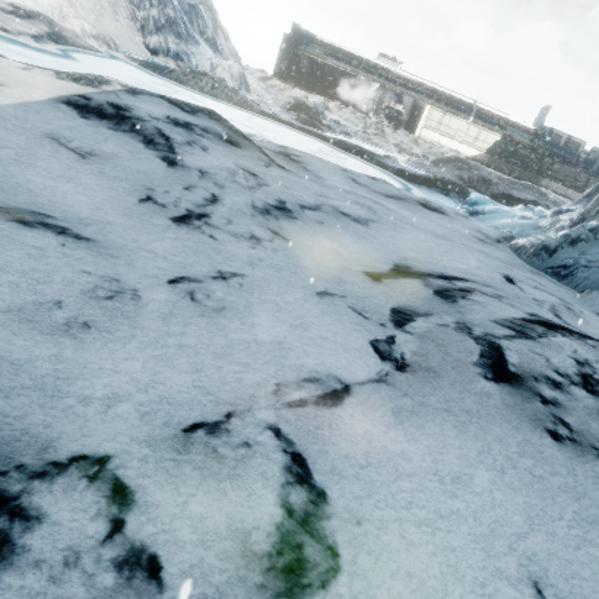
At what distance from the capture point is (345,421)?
3433 millimetres

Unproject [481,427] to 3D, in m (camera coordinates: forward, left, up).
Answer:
(3.92, -1.61, -1.13)

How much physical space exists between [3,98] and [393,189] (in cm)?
1007

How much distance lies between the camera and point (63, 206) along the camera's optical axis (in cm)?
571

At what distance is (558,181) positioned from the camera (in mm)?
41433

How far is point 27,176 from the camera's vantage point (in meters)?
6.22

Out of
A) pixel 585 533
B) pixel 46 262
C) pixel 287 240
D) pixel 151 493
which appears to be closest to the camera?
pixel 151 493

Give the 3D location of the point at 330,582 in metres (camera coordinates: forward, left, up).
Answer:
(2.25, -0.16, -1.42)

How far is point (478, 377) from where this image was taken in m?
4.55

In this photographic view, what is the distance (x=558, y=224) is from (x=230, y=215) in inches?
465

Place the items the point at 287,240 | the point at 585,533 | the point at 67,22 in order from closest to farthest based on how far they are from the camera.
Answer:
the point at 585,533 → the point at 287,240 → the point at 67,22

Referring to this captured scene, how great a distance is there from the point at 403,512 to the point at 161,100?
35.8 ft

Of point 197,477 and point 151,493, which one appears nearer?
point 151,493

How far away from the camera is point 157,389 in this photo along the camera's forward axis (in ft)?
10.2

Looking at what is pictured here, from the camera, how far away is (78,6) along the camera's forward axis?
25.3 m

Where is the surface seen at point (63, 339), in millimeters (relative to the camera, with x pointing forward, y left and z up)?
(3241, 1549, -277)

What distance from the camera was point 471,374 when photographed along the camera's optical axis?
4564 millimetres

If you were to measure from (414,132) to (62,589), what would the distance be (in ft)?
150

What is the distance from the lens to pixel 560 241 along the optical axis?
12.4 meters

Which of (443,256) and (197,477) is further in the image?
(443,256)

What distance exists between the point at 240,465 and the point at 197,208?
16.0 feet

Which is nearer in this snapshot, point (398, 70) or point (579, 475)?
point (579, 475)

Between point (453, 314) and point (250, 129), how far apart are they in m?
16.3
